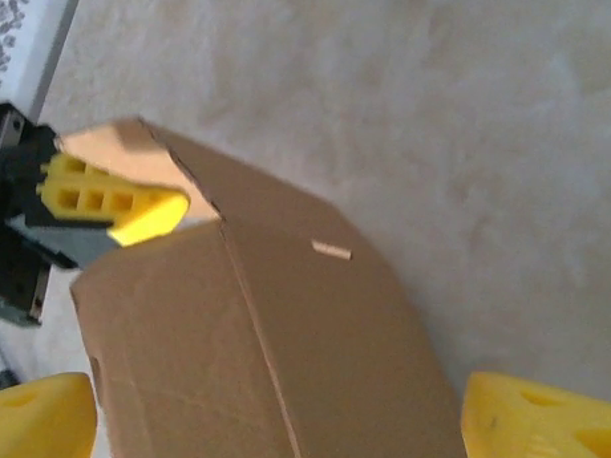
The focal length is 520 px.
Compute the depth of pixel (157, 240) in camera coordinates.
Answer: Roughly 0.147 m
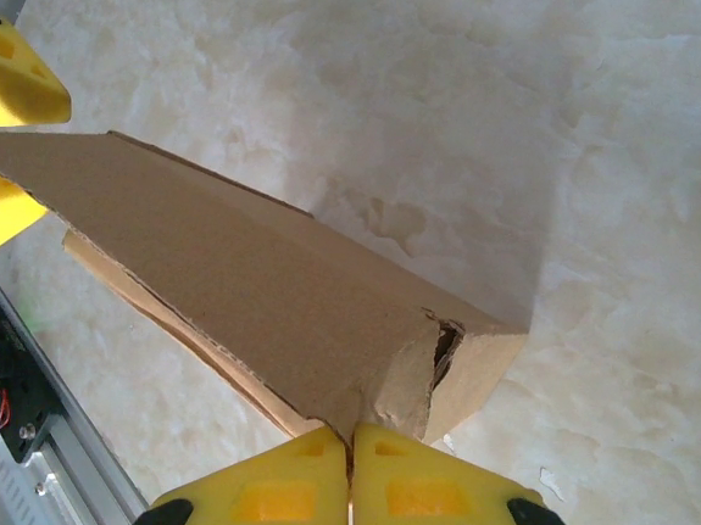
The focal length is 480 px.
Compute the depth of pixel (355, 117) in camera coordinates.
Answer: Roughly 0.312 m
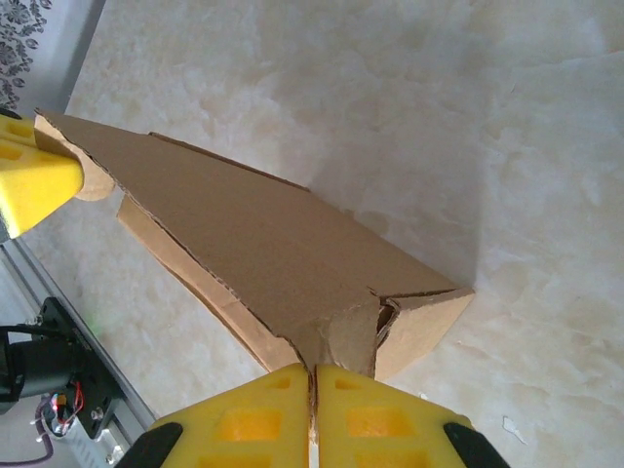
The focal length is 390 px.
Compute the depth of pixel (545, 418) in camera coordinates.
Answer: Roughly 0.222 m
